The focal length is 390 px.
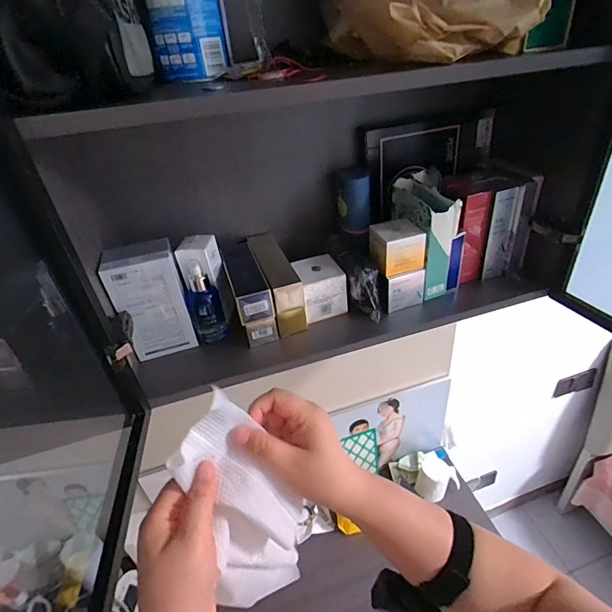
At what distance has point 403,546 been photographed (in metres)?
0.35

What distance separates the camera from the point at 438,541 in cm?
35.1

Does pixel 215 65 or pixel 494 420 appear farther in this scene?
pixel 494 420

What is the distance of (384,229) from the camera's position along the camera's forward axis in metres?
0.63

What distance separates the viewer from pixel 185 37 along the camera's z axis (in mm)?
457

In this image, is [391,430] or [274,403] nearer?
[274,403]

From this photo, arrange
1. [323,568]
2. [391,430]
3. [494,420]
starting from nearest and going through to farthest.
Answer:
[323,568]
[391,430]
[494,420]

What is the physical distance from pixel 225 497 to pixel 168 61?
0.49 meters

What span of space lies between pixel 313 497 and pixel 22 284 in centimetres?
49.8

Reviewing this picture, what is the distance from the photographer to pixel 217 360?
2.165ft

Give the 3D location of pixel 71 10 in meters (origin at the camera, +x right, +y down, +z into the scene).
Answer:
(-0.186, -0.235, 0.306)

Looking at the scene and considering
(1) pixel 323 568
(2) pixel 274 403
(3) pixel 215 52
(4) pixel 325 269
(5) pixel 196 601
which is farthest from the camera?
(1) pixel 323 568

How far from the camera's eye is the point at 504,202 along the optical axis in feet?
2.08

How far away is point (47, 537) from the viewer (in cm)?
116.1

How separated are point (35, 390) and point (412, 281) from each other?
0.60 meters

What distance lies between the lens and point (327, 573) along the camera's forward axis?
108.1cm

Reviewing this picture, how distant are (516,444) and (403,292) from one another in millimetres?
1568

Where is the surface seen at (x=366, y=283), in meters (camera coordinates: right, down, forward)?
(0.096, -0.037, 0.617)

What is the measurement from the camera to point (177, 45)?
1.512ft

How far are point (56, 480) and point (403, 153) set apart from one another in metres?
1.14

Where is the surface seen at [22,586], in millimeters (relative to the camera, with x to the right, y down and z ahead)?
(-754, 745, 1113)

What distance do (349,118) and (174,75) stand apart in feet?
0.96

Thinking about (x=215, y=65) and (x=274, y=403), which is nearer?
(x=274, y=403)
